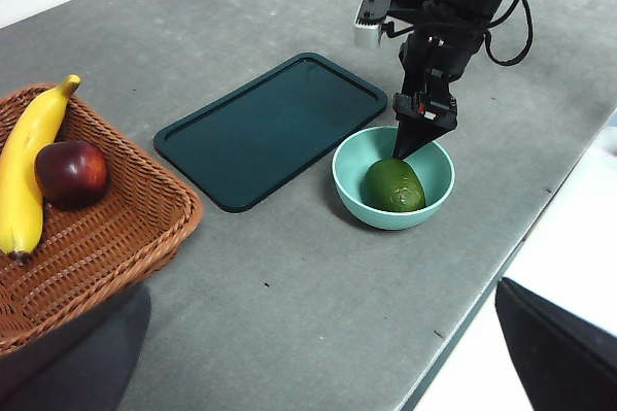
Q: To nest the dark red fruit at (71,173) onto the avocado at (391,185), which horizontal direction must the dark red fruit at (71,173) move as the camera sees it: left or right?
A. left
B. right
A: B
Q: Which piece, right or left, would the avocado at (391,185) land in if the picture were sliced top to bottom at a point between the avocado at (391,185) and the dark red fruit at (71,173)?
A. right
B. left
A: A
